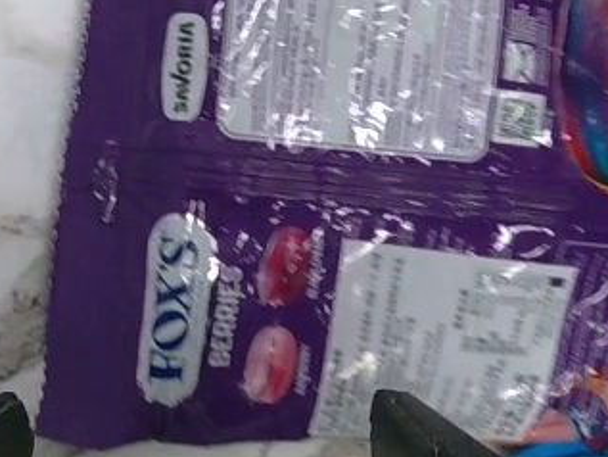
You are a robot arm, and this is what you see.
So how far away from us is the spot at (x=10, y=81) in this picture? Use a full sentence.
The spot at (x=10, y=81) has a depth from the camera of 17.4cm.
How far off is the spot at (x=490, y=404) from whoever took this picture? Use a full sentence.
The depth at the spot at (x=490, y=404) is 19.0cm.
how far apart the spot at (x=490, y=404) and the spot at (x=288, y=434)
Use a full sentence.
From the spot at (x=490, y=404) to the spot at (x=288, y=434) it is 5.2cm.
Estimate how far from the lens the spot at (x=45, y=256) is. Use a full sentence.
From the lens, the spot at (x=45, y=256) is about 17.7cm away.
